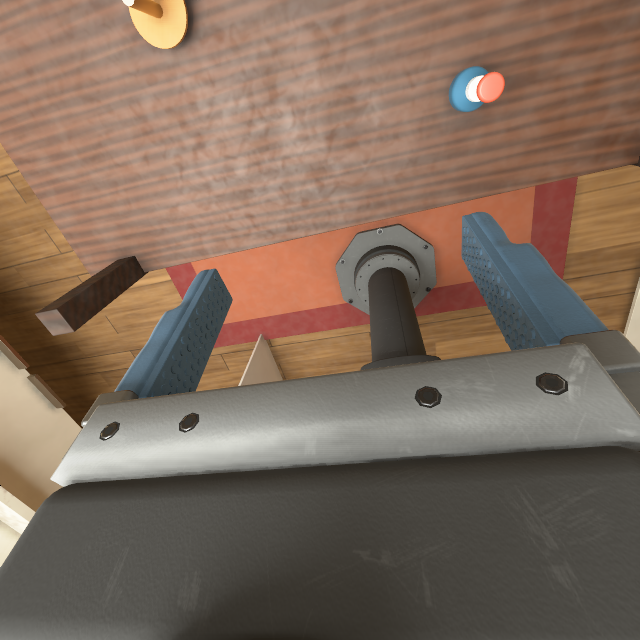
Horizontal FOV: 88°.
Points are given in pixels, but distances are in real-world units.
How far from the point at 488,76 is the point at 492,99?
28mm

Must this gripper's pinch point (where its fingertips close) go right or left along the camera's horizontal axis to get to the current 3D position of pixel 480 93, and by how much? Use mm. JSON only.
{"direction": "right", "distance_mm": 211}

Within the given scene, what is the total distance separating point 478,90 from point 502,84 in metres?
0.030

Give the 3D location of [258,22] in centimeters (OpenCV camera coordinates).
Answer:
(-9.7, -46.9, 51.8)

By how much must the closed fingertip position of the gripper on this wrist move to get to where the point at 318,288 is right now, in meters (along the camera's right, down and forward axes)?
(-0.014, -0.131, 1.492)

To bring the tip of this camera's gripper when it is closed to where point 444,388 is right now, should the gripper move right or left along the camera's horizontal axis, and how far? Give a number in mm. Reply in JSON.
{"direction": "right", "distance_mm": 17}

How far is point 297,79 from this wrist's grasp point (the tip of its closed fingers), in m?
0.553

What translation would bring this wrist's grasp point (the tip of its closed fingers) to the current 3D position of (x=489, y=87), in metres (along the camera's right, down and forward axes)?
(0.221, -0.285, 0.290)

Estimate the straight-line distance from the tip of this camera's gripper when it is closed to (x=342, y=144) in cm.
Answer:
53.6

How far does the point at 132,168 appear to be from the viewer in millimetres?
660

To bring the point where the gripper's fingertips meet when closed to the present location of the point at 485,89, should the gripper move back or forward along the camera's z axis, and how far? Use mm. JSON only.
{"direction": "forward", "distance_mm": 291}

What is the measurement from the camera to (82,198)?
70.4cm

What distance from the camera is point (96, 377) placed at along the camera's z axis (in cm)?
220.5

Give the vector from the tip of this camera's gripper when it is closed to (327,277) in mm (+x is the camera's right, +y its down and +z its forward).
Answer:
(30, -181, 1454)

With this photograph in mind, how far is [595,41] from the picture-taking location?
0.492 metres

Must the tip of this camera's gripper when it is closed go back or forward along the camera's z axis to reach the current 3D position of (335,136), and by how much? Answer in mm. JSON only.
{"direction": "forward", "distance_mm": 442}

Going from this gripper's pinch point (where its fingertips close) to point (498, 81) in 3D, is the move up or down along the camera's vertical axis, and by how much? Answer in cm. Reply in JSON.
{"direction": "up", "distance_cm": 29.0}

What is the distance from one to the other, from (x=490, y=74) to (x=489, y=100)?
2.9 cm

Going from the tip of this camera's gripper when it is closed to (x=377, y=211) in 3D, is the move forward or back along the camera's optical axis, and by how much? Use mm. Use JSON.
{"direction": "forward", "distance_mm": 507}

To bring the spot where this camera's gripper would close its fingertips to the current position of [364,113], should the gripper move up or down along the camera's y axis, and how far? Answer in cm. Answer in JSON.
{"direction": "up", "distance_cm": 33.1}
